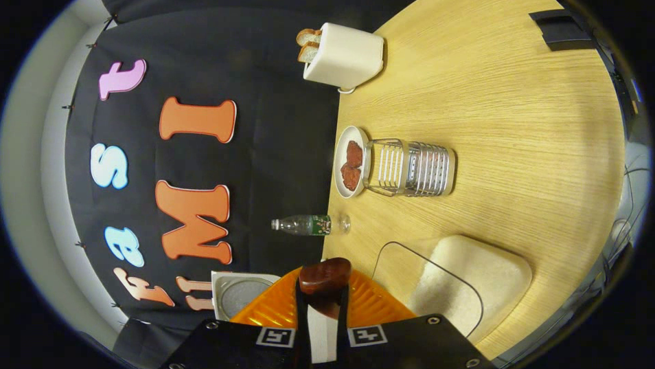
**how much further back is the chopstick holder at column 412, row 168 compared to the wooden spoon at column 325, row 275**
About 13.8 centimetres

**When you look at this photo, can you tell me which of the two, the spot at pixel column 408, row 49 or the plate at column 349, row 163, is positioned farther away from the camera that took it?**
The plate at column 349, row 163

**Please tell me the depth of the spot at pixel column 171, row 272 as seen from the camera.**
About 71.5 centimetres

**Find the depth of the spot at pixel column 184, row 269.**
About 72.9 centimetres

